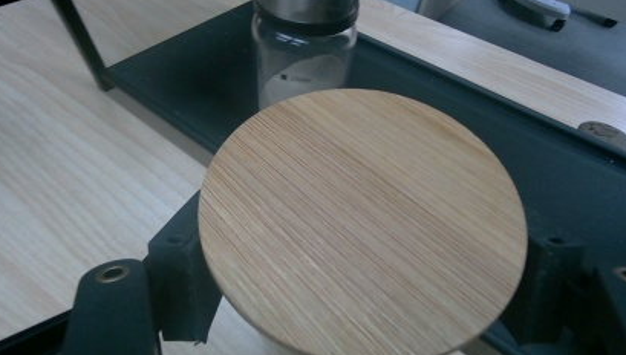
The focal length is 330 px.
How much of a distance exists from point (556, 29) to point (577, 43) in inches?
4.66

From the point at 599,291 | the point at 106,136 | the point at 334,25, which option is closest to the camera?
the point at 599,291

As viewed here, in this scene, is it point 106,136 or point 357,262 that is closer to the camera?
point 357,262

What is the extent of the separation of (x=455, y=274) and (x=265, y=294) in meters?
0.04

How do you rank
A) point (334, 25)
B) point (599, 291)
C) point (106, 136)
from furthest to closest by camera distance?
point (106, 136)
point (334, 25)
point (599, 291)

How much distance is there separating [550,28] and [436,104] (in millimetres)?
1853

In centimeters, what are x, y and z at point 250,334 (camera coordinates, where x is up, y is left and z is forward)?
(-7.4, 2.9, 15.5)

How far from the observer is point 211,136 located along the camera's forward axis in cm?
22.1

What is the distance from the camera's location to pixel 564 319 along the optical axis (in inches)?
2.75

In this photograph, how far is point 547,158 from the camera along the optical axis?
0.23 meters

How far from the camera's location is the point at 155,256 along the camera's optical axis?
0.07 meters

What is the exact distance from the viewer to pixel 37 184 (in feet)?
0.64

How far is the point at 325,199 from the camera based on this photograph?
7.1 cm

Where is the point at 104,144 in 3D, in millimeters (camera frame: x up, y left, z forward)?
(22, 137, 219)

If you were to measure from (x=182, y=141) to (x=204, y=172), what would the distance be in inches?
1.27

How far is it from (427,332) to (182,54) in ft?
0.93

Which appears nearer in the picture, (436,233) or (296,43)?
(436,233)

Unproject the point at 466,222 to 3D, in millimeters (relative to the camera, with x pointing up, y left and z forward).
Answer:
(-9, -32, 68)

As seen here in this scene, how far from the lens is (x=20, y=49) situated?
278 mm

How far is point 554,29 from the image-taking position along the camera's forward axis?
1612 mm

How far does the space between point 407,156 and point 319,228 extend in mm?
28

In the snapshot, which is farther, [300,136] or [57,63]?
[57,63]

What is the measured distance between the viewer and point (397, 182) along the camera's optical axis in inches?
2.89
